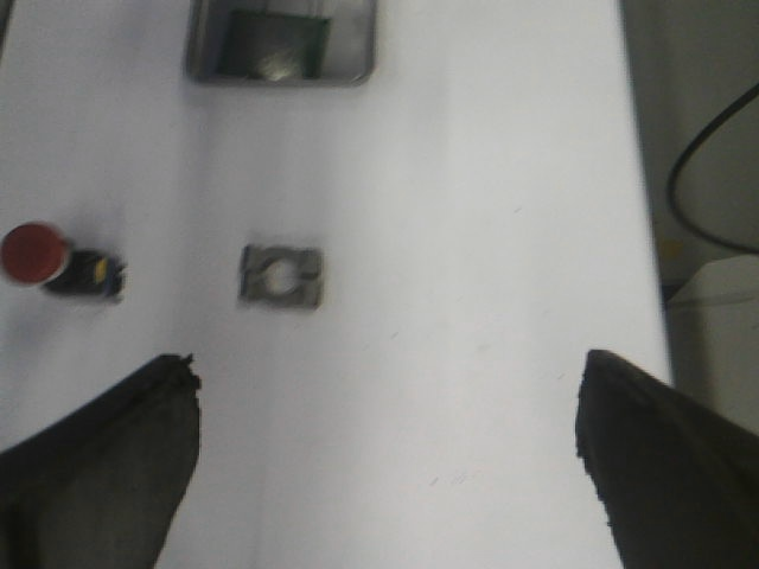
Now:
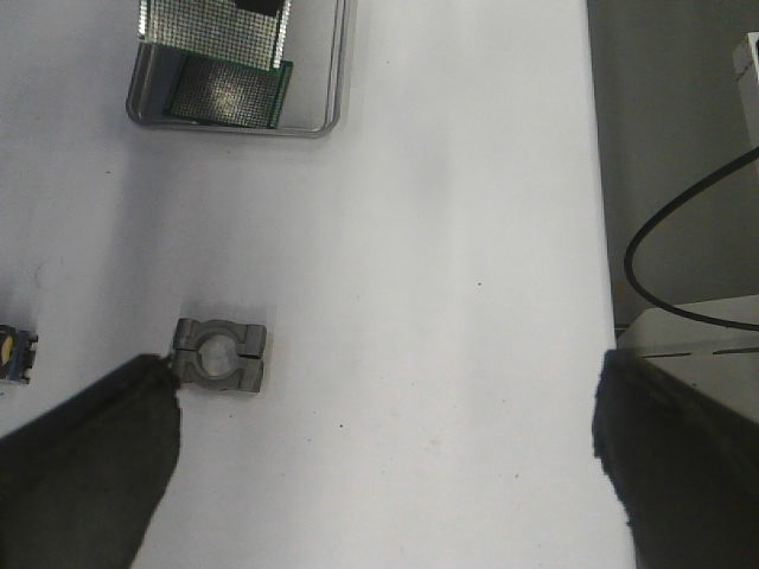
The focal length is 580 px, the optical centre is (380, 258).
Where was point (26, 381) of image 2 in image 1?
[118, 301]
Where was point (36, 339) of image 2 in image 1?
[123, 272]
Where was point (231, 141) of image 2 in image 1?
[280, 92]
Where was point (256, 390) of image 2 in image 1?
[317, 305]
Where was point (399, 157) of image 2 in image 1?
[433, 95]
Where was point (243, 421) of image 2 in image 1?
[306, 333]
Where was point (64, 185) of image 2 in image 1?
[137, 140]
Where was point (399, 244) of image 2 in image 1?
[437, 173]
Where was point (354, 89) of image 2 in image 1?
[388, 37]
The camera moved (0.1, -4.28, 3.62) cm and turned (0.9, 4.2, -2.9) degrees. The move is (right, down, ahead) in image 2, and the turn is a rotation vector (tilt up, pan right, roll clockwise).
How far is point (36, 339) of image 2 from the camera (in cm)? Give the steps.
In image 1: (123, 272)
Lens distortion: small
With the camera's turn undone = (123, 272) rotated by (-0.9, -4.2, 2.9) degrees = (70, 267)
Parallax in y = 267 - 339 = -72 px
Pixels from centre = 267 - 258 = 9 px
Depth = (focal length * move down - pixels from centre * move ahead) / parallax = (580 * (-4.28) - 9 * 3.62) / (-72) = (-2482.4 - 32.58) / (-72) = -2514.98 / (-72) = 34.9 cm
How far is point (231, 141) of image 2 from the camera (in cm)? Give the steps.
In image 1: (280, 92)
Lens distortion: small
With the camera's turn undone = (280, 92) rotated by (-0.9, -4.2, 2.9) degrees = (245, 93)
Parallax in y = 93 - 141 = -48 px
Pixels from centre = 93 - 258 = -165 px
Depth = (focal length * move down - pixels from centre * move ahead) / parallax = (580 * (-4.28) - (-165) * 3.62) / (-48) = (-2482.4 - (-597.3)) / (-48) = -1885.1 / (-48) = 39.3 cm
